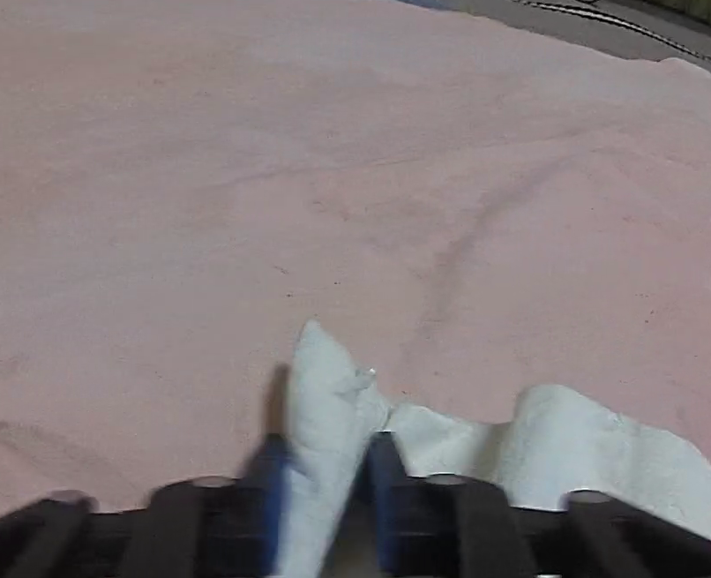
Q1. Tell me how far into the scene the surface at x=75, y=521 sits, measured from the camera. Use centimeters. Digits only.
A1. 7.8

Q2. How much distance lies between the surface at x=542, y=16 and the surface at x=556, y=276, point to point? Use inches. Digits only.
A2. 31.6

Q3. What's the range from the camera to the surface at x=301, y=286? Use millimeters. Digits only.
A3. 217

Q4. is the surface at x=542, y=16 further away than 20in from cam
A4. yes

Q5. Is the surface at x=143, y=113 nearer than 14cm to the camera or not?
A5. no

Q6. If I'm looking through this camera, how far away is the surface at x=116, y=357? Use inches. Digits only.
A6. 7.0

